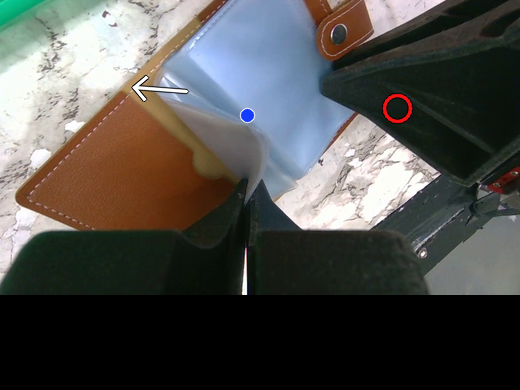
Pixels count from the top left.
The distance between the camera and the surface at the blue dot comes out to 12.5 centimetres.
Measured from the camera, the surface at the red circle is 12.1 centimetres away.
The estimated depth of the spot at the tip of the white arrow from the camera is 11.2 centimetres.
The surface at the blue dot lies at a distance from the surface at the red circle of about 6.9 centimetres.
